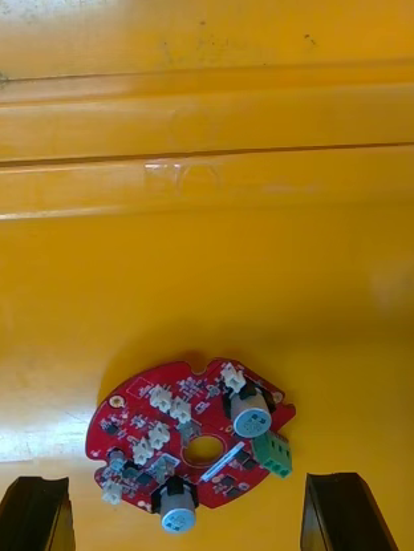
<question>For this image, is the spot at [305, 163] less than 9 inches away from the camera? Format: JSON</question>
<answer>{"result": true}</answer>
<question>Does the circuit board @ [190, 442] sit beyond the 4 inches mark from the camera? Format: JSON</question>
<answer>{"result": true}</answer>
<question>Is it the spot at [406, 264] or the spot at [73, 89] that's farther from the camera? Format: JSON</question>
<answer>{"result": "spot at [406, 264]"}</answer>
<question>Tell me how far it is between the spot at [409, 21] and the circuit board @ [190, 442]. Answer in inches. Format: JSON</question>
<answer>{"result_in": 7.7}</answer>
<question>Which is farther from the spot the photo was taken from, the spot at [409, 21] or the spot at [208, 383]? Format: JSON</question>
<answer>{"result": "spot at [208, 383]"}</answer>
